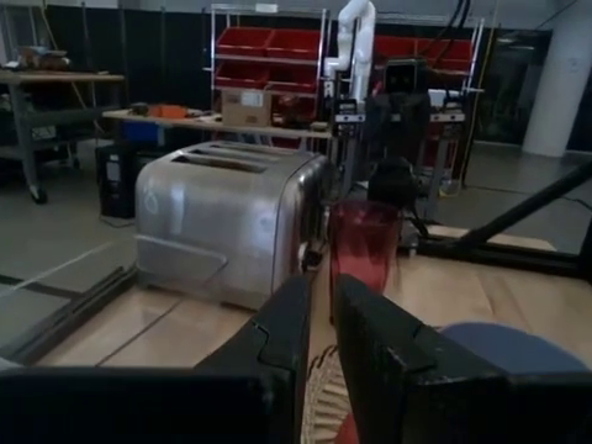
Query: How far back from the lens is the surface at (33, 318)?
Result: 44.6 centimeters.
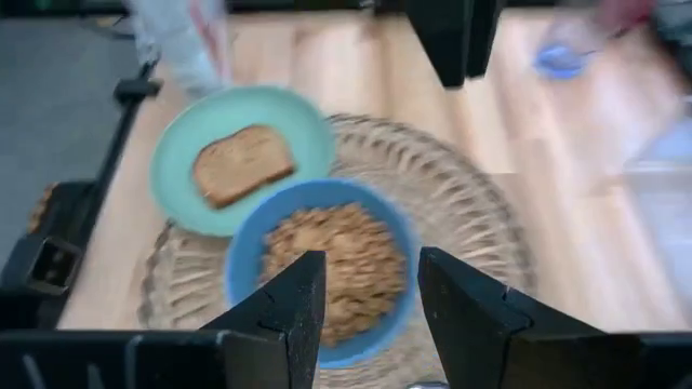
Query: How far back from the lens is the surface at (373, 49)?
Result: 50.0 centimeters.
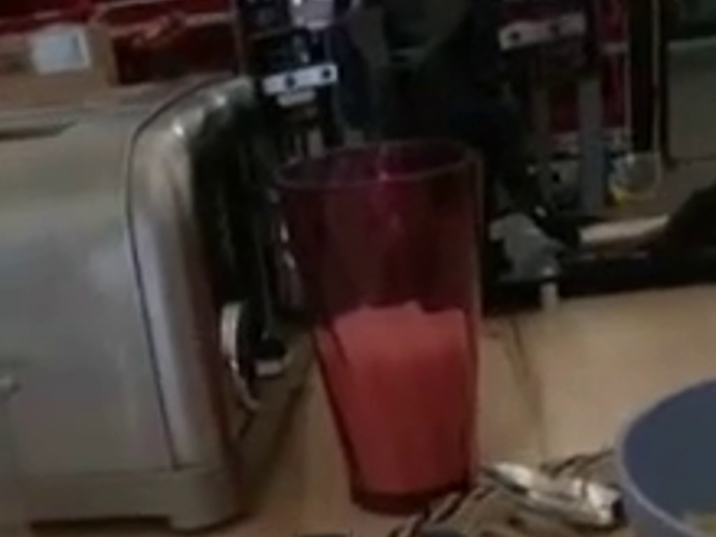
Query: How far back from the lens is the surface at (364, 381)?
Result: 46.8 centimeters.
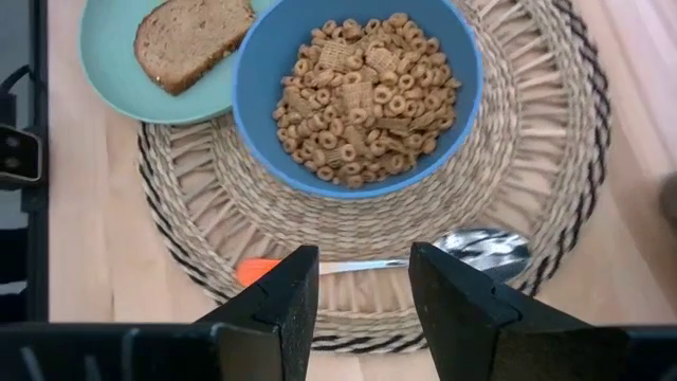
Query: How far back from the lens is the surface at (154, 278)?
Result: 26.8 centimeters.
